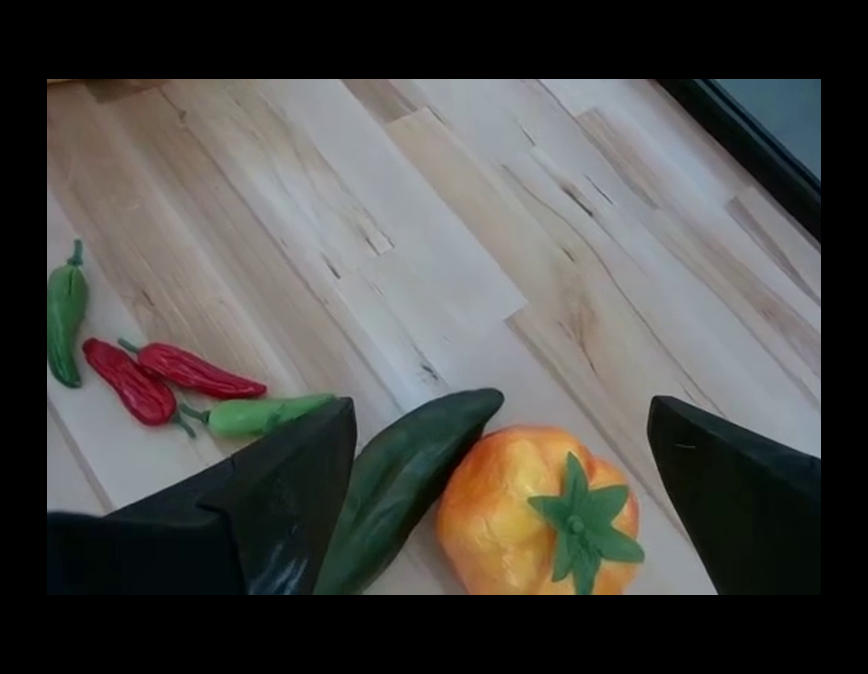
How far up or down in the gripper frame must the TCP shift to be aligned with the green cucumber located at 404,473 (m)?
down: 0.067 meters
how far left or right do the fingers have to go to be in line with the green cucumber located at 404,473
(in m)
left: 0.036 meters
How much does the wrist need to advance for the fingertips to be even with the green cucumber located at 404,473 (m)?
~0.069 meters
